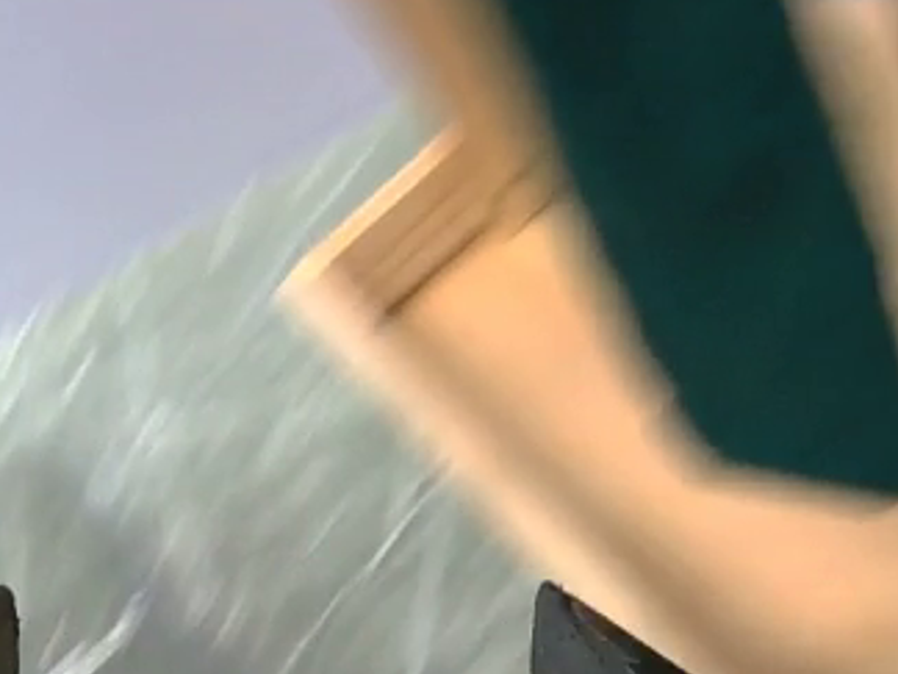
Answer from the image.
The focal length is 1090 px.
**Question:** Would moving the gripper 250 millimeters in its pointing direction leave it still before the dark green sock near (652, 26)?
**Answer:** no

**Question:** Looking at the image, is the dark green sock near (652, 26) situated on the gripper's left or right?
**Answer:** right

